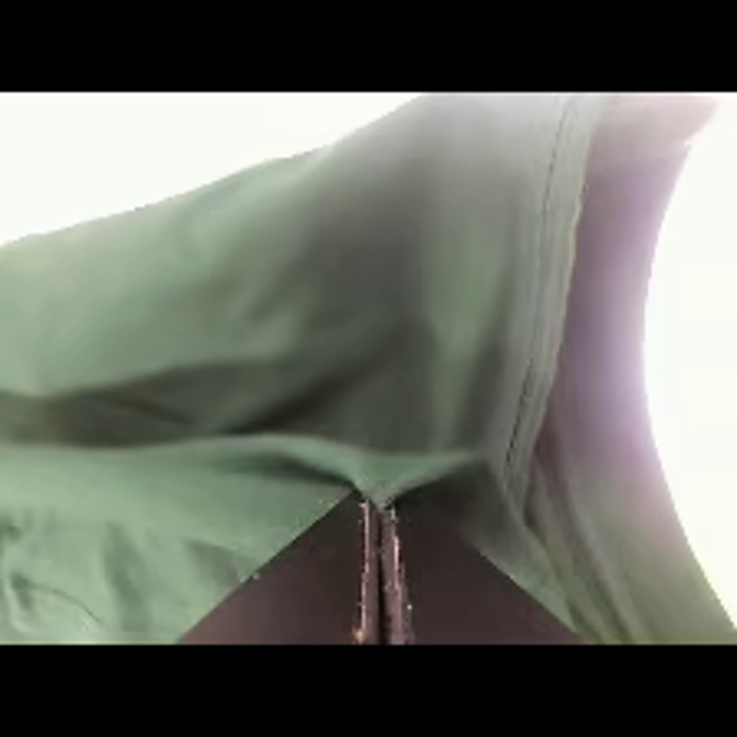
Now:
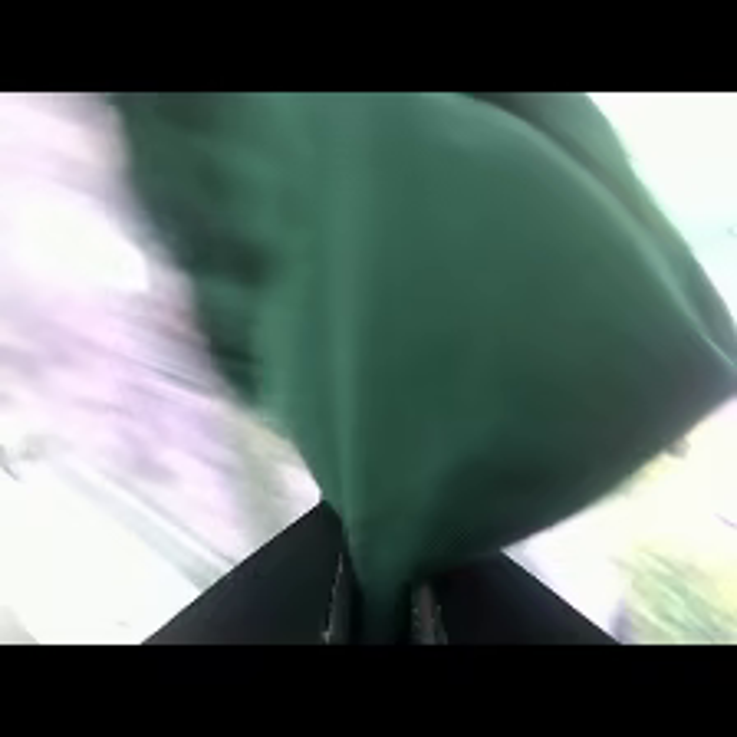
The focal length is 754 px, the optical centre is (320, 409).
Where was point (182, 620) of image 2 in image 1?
on the gripper
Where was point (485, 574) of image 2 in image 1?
on the gripper
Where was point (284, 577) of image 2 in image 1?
on the gripper
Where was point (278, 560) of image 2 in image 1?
on the gripper
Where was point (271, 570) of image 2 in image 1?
on the gripper
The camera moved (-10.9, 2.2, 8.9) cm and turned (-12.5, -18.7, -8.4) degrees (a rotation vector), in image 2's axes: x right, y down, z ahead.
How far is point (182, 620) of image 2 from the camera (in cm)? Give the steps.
Same point in image 1: it moves with the camera, so can't triangulate
Depth by eye ≈ 10.9 cm
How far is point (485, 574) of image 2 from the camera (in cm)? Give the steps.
Same point in image 1: it moves with the camera, so can't triangulate
Depth by eye ≈ 12.5 cm
